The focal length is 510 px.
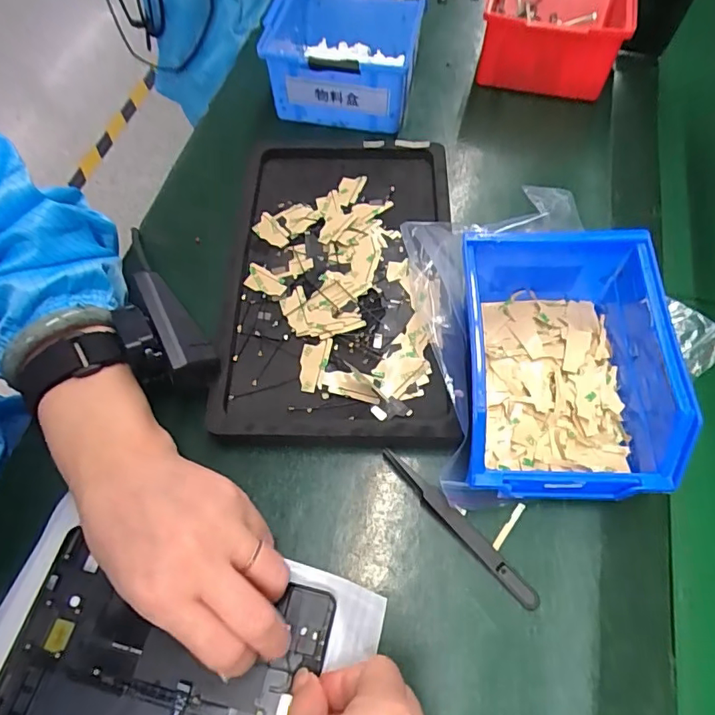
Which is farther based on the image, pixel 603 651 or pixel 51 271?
pixel 51 271

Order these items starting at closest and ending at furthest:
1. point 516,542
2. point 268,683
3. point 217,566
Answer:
1. point 217,566
2. point 268,683
3. point 516,542

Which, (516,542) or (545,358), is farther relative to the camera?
(545,358)

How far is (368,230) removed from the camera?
0.39 metres

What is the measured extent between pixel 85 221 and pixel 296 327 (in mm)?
150

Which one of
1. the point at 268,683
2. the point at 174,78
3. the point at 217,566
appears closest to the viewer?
the point at 217,566

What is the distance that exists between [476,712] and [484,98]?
0.57m

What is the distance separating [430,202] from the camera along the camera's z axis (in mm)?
419

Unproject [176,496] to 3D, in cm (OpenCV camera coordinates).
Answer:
(-8.6, 6.6, 24.3)

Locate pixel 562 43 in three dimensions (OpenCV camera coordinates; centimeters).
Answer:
(18.6, -28.3, 46.1)

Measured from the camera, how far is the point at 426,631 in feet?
0.89

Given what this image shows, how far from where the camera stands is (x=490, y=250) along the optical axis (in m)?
0.31

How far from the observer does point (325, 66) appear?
427 mm

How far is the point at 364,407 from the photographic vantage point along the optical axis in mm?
316

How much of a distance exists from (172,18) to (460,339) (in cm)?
76.9

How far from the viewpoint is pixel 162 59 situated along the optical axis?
900mm

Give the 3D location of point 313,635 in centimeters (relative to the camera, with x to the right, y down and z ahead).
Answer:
(-2.3, 14.4, 26.5)

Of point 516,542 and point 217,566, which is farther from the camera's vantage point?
point 516,542

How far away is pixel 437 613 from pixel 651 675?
10.9 centimetres

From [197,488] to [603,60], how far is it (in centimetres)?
52.3

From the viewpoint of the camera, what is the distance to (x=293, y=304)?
1.165 feet

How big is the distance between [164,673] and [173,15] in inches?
34.40

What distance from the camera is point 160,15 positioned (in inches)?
30.91
